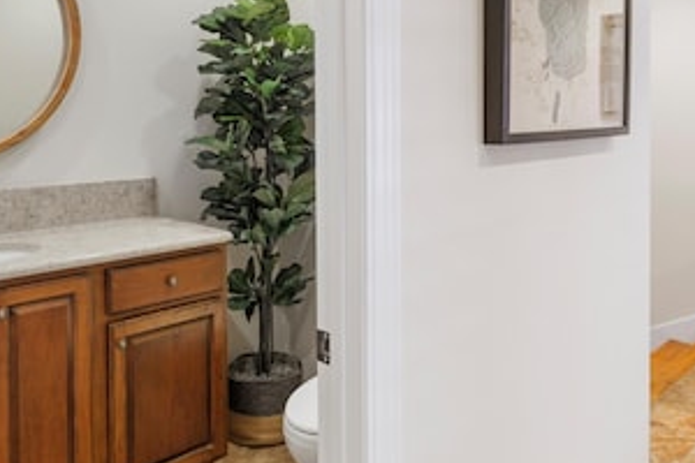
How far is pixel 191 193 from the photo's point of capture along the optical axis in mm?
2901

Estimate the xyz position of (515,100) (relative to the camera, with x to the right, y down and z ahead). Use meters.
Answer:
(0.35, -0.27, 1.33)

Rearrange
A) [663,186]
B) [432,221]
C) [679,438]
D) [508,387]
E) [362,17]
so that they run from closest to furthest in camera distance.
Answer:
1. [362,17]
2. [432,221]
3. [508,387]
4. [679,438]
5. [663,186]

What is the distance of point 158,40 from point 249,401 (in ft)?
5.10

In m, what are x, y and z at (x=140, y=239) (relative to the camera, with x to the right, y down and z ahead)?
(-0.71, 0.02, 2.29)

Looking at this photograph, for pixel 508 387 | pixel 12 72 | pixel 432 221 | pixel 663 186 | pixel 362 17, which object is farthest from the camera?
pixel 663 186

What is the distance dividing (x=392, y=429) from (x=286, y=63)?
5.51ft

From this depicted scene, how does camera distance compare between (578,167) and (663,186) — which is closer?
(578,167)

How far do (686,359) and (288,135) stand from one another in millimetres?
2561

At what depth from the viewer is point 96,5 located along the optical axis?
8.18ft

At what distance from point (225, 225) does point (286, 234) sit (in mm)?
302

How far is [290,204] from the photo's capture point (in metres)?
2.65

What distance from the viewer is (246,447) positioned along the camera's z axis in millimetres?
2819

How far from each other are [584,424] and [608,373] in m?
0.17

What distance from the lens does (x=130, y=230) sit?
97.1 inches

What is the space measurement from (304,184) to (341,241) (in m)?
1.56

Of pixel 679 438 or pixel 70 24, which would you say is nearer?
pixel 70 24

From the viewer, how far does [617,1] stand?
1.64 meters

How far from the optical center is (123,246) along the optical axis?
217 centimetres

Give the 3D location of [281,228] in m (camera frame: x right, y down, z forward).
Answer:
(-0.26, -0.03, 2.64)

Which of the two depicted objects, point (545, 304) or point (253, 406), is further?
point (253, 406)

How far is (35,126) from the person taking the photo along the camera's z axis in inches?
93.5

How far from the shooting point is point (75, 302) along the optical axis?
2043 millimetres
